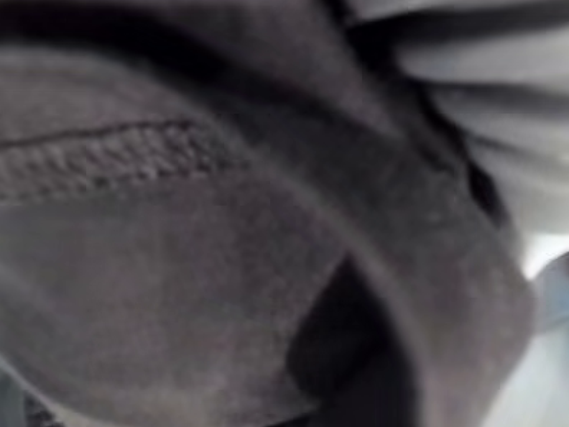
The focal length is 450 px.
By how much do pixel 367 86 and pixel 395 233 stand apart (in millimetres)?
22

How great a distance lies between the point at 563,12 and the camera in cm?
5.5

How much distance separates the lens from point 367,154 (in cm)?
6.7

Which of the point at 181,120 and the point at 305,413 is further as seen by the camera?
the point at 305,413

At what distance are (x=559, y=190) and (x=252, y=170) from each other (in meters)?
0.054

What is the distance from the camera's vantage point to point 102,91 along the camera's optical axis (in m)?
0.061

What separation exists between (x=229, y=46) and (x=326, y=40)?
0.014 metres

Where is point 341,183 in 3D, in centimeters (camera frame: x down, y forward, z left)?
(-0.4, 6.5, -0.8)

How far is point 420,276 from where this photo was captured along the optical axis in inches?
2.73

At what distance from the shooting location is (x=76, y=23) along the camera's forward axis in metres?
0.059

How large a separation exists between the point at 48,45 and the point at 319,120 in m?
0.037

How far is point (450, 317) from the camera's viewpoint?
0.072 metres

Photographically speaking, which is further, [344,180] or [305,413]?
[305,413]

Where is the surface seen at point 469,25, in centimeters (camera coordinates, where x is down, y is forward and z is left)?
(-2.5, 6.0, -2.4)

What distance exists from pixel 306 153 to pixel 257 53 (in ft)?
0.051

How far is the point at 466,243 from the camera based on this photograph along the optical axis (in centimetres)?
7.4

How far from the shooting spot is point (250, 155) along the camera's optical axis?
64mm

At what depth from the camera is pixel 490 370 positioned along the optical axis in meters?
0.080

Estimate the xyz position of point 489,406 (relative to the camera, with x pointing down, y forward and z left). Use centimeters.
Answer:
(3.6, 8.6, -3.9)

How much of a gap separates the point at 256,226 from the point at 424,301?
29mm
